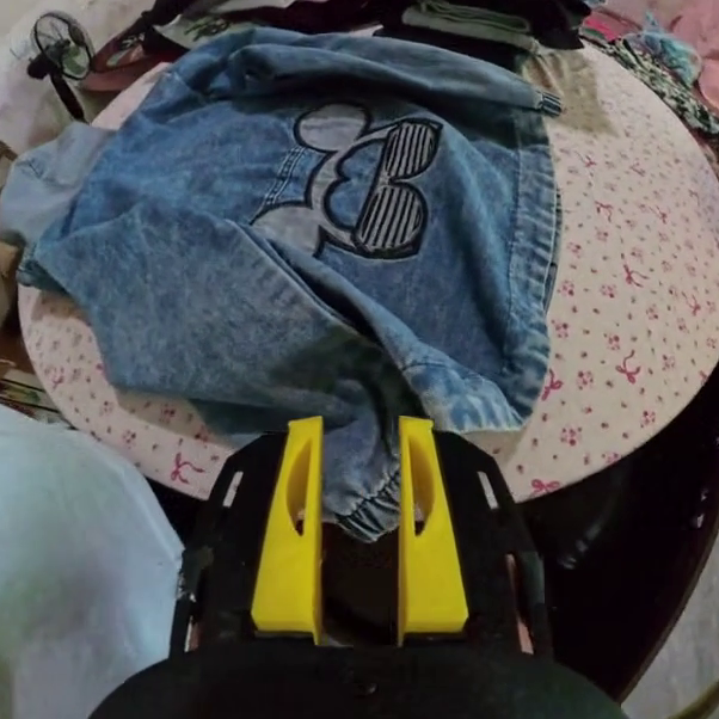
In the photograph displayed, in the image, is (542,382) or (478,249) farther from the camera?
(478,249)

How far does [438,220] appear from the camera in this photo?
1.079ft

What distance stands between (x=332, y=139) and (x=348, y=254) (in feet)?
0.63

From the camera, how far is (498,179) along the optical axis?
33.9 centimetres

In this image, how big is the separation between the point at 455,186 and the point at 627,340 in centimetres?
24.1

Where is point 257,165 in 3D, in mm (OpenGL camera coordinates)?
(-126, 252, -386)

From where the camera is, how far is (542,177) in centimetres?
33.5

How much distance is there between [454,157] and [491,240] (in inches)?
4.99

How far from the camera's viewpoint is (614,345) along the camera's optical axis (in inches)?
11.02

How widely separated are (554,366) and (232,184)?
41.5 cm

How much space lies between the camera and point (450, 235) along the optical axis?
32.2cm

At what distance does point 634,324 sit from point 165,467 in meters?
0.50

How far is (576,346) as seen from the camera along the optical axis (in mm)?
283

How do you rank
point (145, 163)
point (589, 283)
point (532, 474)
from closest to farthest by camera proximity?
point (532, 474), point (589, 283), point (145, 163)

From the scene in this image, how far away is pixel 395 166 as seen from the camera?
35.8 cm

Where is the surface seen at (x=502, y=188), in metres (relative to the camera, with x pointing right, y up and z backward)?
(0.155, 0.196, -0.334)

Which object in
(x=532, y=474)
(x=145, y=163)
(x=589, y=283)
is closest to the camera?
(x=532, y=474)

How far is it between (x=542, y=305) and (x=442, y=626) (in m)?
0.30

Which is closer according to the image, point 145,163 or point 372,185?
point 372,185

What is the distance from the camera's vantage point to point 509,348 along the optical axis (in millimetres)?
275

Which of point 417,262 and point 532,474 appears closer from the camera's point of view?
point 532,474

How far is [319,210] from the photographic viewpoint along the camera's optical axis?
0.35 meters

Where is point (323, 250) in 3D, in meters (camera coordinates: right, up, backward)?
(-0.036, 0.109, -0.327)
